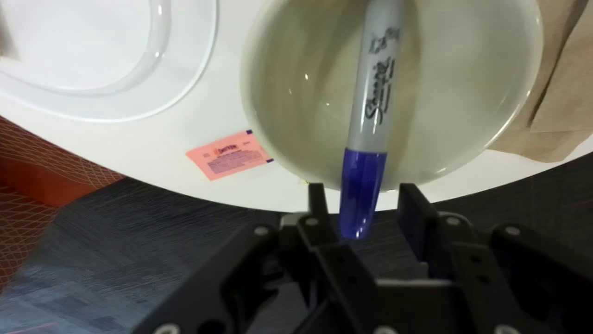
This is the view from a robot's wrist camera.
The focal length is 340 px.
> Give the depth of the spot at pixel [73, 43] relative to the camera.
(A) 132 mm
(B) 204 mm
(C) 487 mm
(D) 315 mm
B
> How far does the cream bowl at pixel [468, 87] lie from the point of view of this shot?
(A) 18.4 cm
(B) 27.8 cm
A
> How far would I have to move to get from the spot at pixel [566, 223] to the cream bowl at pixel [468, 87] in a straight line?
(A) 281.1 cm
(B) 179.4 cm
B
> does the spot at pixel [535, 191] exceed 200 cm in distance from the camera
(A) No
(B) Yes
A
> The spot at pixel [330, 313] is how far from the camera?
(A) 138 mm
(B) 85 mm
B
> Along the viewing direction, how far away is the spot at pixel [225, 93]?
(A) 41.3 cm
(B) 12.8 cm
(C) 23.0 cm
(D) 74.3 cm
C
